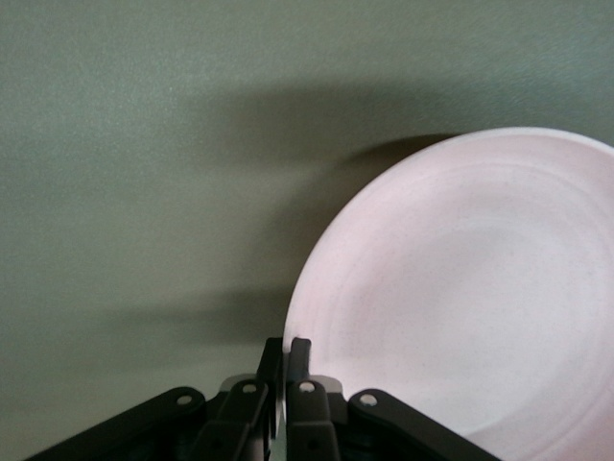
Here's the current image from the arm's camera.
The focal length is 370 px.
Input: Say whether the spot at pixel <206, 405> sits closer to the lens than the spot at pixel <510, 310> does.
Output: yes
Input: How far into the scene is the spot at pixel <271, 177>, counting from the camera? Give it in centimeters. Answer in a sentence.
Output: I'd estimate 16.2 cm.
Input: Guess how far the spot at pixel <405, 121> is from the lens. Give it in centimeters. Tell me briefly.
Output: About 15.9 cm.
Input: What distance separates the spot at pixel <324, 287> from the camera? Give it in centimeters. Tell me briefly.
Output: 16.3 cm from the camera.
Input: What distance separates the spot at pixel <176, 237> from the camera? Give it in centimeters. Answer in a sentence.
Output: Its depth is about 16.7 cm.
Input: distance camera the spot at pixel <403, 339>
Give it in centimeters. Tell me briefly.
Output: About 18.2 cm.
